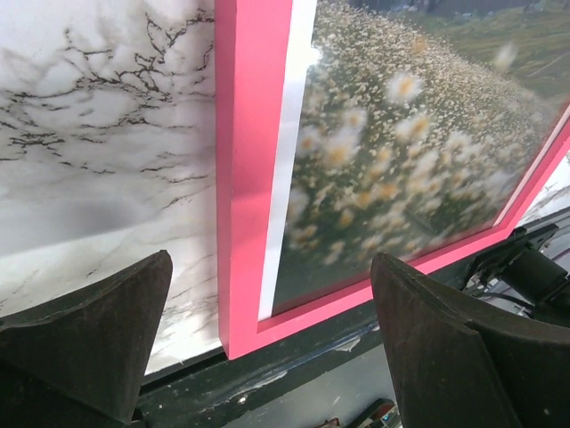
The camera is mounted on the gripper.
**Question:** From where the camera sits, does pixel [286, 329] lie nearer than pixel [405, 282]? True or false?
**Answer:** False

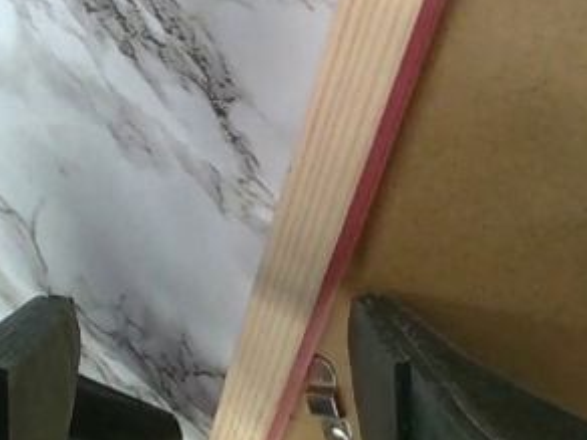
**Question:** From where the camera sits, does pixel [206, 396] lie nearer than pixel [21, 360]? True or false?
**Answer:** False

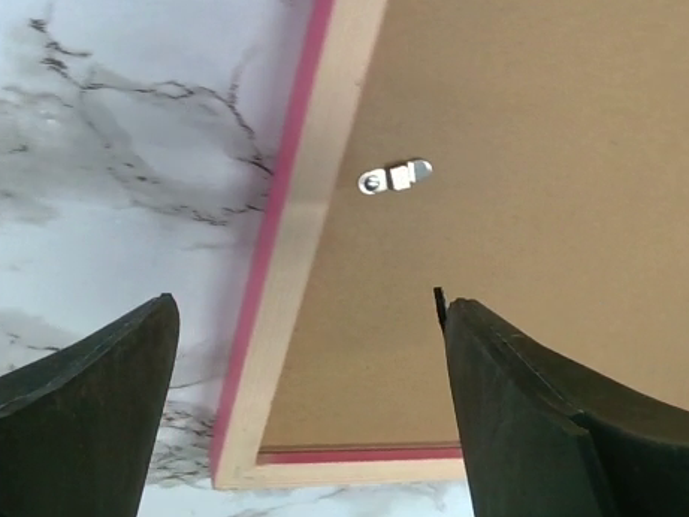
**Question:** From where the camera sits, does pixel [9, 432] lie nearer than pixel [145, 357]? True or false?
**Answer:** True

